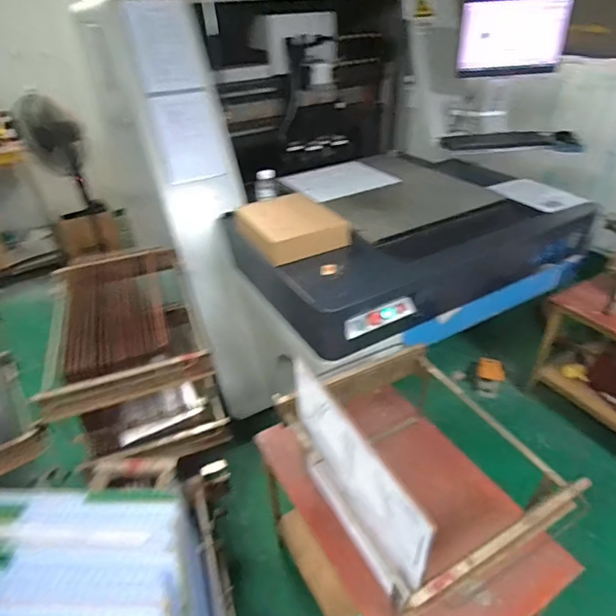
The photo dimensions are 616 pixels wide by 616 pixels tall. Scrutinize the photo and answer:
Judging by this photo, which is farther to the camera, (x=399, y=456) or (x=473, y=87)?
(x=473, y=87)

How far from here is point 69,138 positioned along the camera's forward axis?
7.956 feet

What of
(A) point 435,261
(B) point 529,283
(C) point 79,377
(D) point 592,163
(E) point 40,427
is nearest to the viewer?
(C) point 79,377

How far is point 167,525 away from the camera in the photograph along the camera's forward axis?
2.128ft

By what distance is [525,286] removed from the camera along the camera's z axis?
1.563 meters

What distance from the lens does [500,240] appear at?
141.7cm

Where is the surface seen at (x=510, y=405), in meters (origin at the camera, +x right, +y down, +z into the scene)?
(0.866, 0.416, 1.870)

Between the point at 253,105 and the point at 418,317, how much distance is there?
1.239 metres

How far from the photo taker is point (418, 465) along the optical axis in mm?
1035

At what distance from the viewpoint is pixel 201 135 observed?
154.9 centimetres

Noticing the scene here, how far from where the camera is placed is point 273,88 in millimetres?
1975

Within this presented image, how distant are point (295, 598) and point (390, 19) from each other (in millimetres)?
2436

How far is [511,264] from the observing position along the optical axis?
1436 millimetres

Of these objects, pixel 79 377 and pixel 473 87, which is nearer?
pixel 79 377

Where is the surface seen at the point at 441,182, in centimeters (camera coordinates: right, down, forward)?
(61.8, -58.3, 201.2)

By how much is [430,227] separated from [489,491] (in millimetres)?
848

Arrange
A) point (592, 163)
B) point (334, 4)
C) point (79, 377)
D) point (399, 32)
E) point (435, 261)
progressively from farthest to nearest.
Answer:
point (592, 163) → point (399, 32) → point (334, 4) → point (435, 261) → point (79, 377)

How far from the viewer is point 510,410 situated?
1.867 meters

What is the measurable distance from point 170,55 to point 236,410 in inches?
53.63

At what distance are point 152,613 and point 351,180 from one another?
6.132ft

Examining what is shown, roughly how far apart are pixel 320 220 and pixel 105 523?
0.994 metres

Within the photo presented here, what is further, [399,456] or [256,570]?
[256,570]

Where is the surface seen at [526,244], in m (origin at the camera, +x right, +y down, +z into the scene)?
(0.739, -0.214, 1.477)
